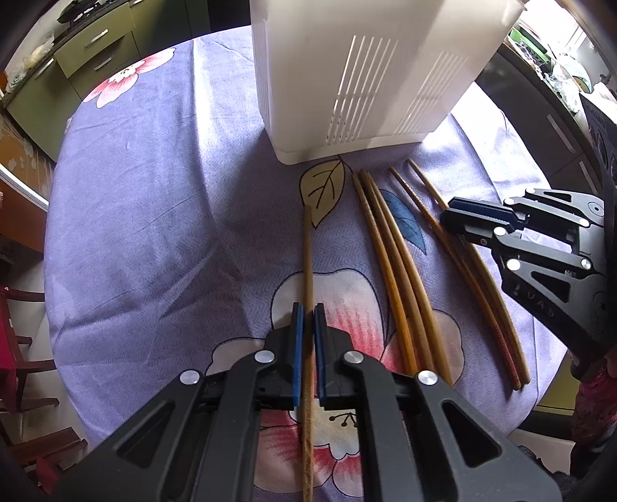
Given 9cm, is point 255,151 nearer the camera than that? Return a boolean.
false
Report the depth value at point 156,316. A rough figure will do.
12cm
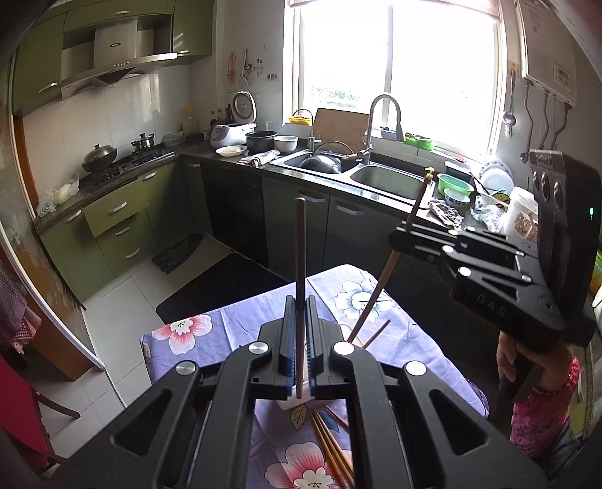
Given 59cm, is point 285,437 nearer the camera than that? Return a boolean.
true
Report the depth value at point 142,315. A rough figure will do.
127cm
